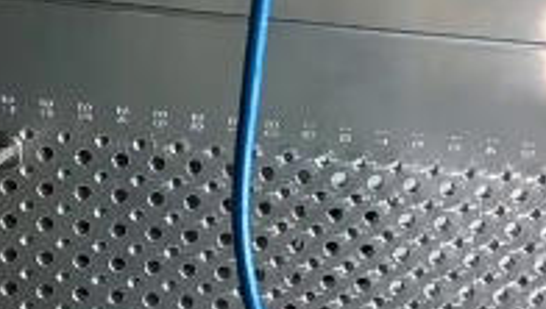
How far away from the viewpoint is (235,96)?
449 millimetres

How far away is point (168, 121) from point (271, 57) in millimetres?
65

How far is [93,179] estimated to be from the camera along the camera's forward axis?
45.9cm

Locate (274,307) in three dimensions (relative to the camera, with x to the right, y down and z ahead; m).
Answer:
(0.001, 0.088, 0.475)

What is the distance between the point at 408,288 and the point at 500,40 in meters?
0.14

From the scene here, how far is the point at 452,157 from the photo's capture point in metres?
0.46

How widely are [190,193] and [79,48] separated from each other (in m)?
0.10

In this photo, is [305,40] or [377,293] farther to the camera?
[377,293]

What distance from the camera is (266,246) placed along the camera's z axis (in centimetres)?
47.0

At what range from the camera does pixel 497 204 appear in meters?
0.46

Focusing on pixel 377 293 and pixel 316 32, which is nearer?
pixel 316 32

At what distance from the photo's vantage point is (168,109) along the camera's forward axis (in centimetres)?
45.1

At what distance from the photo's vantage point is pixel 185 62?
1.463 feet

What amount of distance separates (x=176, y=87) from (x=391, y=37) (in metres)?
0.12

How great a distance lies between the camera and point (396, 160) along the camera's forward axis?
0.46m

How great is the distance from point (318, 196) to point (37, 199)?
6.08 inches

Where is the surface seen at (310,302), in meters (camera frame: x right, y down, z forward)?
(0.022, 0.084, 0.474)

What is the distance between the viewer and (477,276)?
470 millimetres

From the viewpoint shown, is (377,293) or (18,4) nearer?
(18,4)

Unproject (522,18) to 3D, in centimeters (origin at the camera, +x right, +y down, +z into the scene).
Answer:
(12.8, -7.0, 44.1)

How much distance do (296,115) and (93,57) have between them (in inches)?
4.34
